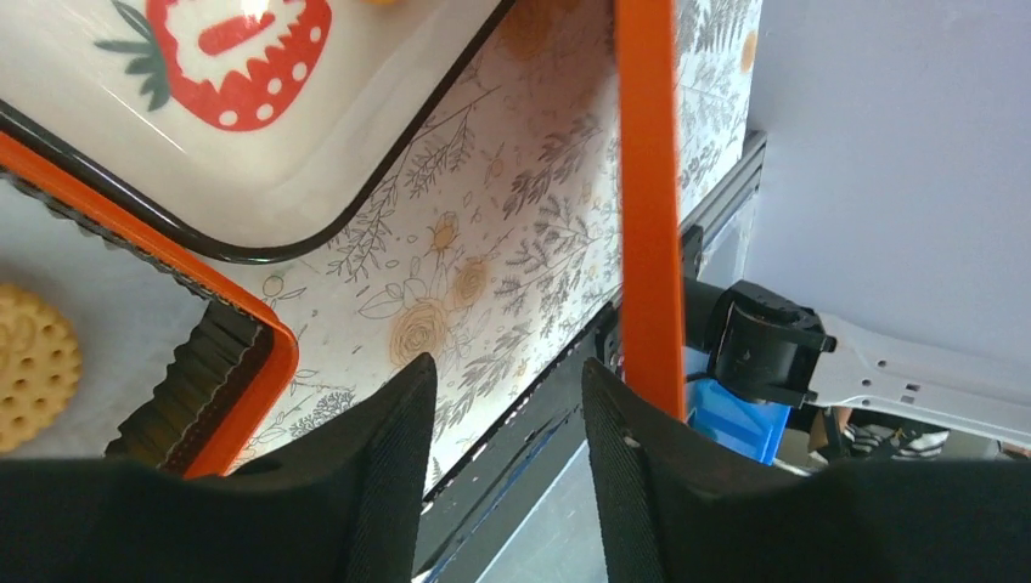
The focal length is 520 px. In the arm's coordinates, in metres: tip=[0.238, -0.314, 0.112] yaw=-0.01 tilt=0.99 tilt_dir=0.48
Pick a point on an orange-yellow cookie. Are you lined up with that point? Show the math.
Orange-yellow cookie: at (40, 357)
Where the gripper would land if lowered straight down: (299, 271)
Gap right in the image: about -0.082 m
Gap up in the image: about 0.008 m, ignoring height (the point only appears below the landing spot because of the viewpoint)
Image right, in the arm's axes = (cos(yaw), sin(yaw)) = (cos(-0.01), sin(-0.01)) = (1.000, -0.010)
Image up, in the arm's axes = (-sin(yaw), cos(yaw)) = (0.010, 1.000)
Move = gap right * image right + gap up * image up = -0.082 * (1.000, -0.010) + 0.008 * (0.010, 1.000) = (-0.082, 0.009) m
New position = tip + move = (0.238, -0.314) + (-0.082, 0.009) = (0.156, -0.305) m
Length of the move = sqrt((-0.082)^2 + 0.009^2) = 0.082 m
Lined up (within 0.02 m)? 0.082 >= 0.02, so no
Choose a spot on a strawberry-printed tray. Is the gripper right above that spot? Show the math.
Strawberry-printed tray: at (226, 109)
Where the gripper would land if lowered straight down: (299, 271)
Gap right in the image: about -0.015 m
Gap up in the image: about 0.062 m
Image right, in the arm's axes = (cos(yaw), sin(yaw)) = (cos(-0.01), sin(-0.01)) = (1.000, -0.010)
Image up, in the arm's axes = (-sin(yaw), cos(yaw)) = (0.010, 1.000)
Move = gap right * image right + gap up * image up = -0.015 * (1.000, -0.010) + 0.062 * (0.010, 1.000) = (-0.014, 0.062) m
New position = tip + move = (0.238, -0.314) + (-0.014, 0.062) = (0.224, -0.252) m
Length of the move = sqrt((-0.014)^2 + 0.062^2) = 0.064 m
Lined up (within 0.02 m)? 0.064 >= 0.02, so no
